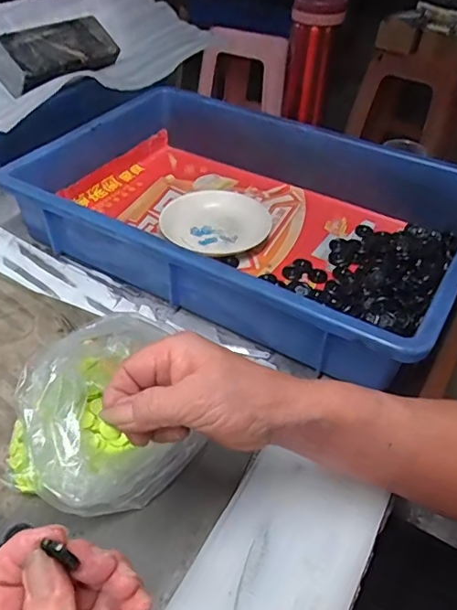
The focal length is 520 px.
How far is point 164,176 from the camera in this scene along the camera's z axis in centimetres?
65.8

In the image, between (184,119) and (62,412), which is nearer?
(62,412)

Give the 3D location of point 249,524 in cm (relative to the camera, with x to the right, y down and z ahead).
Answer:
(1.4, 14.4, 33.3)

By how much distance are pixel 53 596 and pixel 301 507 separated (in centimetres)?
17.9

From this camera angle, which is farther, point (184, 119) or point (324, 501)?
point (184, 119)

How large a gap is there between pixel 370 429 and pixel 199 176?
17.47 inches

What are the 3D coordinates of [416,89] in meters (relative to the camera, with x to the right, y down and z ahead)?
(0.546, -0.625, 1.599)

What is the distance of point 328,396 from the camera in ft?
0.973

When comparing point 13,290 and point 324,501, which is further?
point 13,290

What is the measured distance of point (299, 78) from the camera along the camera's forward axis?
658 mm

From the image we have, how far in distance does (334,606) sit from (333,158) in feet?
1.540

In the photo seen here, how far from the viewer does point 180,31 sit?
838 millimetres

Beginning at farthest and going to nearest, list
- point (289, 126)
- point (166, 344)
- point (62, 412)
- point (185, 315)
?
point (289, 126) > point (185, 315) > point (62, 412) > point (166, 344)

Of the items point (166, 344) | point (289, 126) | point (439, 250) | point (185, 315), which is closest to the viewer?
point (166, 344)

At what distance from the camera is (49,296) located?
0.493 m

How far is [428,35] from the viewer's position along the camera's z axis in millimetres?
1444

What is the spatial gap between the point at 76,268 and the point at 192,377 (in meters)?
0.291

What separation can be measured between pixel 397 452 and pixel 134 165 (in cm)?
49.7

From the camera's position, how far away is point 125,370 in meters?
0.293

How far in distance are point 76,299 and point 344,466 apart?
29.9 cm

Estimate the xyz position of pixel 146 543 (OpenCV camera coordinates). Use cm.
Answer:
(-5.4, 15.7, 32.9)

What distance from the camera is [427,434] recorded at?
0.996 ft

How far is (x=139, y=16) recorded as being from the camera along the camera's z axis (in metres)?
0.794
